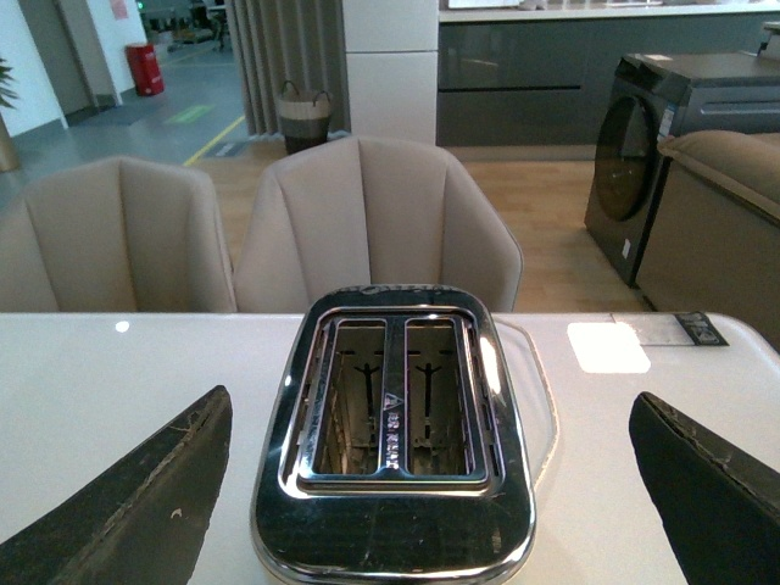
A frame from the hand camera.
In image space from the wrist cam, does the gripper go up or down toward the silver toaster seen at column 390, row 427?
Answer:
down
The gripper needs to line up with the silver toaster seen at column 390, row 427; what side-to-side move does that take, in centimeters?
Answer:
left: 0.8 cm
How far does the hand need to go straight ahead to be even with the silver toaster seen at column 390, row 427, in centimeters?
Answer:
approximately 13.2 cm
